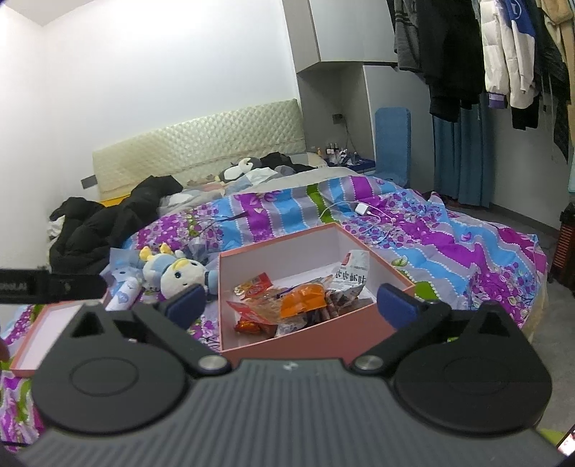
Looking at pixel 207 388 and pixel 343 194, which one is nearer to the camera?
pixel 207 388

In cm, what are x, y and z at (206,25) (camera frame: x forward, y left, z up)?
(177.2, 74.7, 172.1)

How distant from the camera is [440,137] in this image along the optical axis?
2164mm

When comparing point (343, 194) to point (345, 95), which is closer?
point (343, 194)

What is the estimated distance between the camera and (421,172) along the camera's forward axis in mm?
2289

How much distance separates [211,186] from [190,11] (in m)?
1.671

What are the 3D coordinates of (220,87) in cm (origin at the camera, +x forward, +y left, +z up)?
(199.1, 60.3, 113.7)

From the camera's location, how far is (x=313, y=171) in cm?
144.8

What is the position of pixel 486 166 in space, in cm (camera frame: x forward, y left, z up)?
(182.5, -168.9, 48.3)

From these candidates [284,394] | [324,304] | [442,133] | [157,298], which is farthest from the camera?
[442,133]

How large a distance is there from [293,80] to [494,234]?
2.106 meters

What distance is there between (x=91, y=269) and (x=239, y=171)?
120.2 centimetres

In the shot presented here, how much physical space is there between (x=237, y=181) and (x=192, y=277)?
1077 millimetres

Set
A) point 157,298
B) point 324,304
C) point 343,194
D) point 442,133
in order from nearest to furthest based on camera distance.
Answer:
point 324,304 < point 157,298 < point 343,194 < point 442,133

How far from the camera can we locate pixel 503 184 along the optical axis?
177.9 centimetres

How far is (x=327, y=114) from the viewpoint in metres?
2.282

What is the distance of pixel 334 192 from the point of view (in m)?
1.034

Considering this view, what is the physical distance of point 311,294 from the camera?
1.461 ft

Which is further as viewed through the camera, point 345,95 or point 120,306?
point 345,95

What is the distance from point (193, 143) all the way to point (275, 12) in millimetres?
1454

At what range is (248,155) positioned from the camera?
2.151 m

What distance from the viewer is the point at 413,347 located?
6.3 cm

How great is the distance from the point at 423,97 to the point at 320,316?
2.357 m
